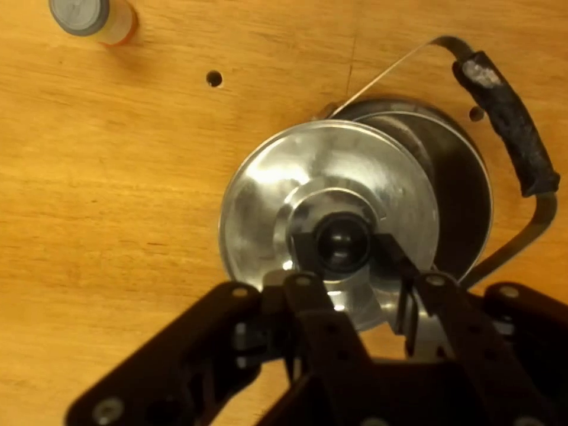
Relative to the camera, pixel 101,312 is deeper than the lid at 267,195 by 4.5 inches.
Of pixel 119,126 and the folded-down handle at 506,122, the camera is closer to the folded-down handle at 506,122.
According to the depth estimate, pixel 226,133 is 10.3 inches from the camera.
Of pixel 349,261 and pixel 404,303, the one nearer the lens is pixel 404,303.
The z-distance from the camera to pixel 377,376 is 3.2 inches.
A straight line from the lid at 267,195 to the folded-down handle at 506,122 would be 4.5 inches long.
